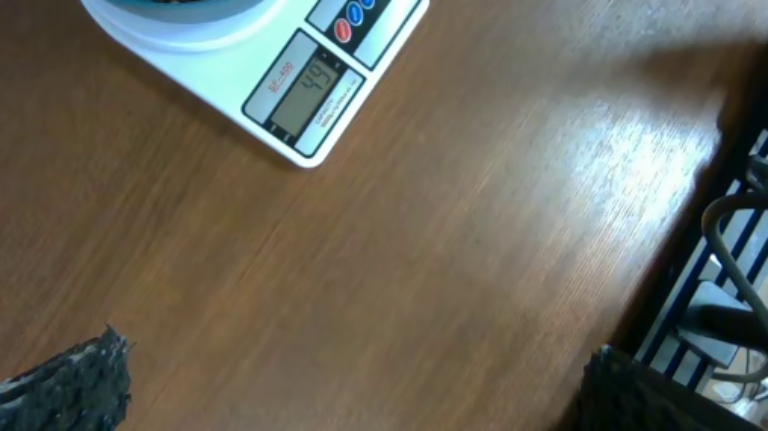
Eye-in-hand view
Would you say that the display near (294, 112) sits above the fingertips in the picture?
Yes.

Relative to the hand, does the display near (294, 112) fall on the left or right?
Left.

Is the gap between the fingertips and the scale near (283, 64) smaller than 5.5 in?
No.

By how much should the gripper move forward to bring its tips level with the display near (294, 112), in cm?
24.1 cm.

